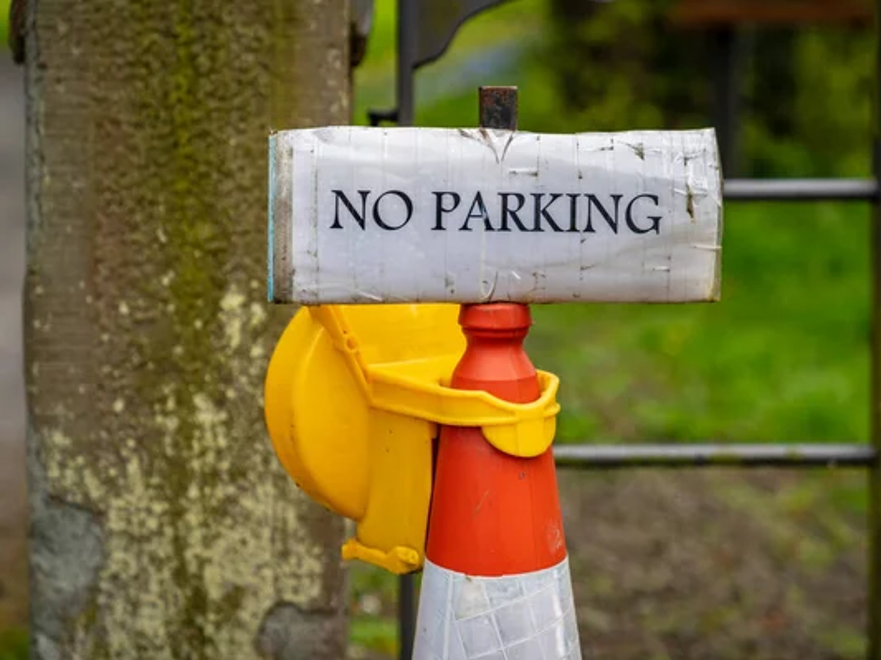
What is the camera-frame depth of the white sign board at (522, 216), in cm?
259.0
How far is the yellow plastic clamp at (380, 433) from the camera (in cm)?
274.4
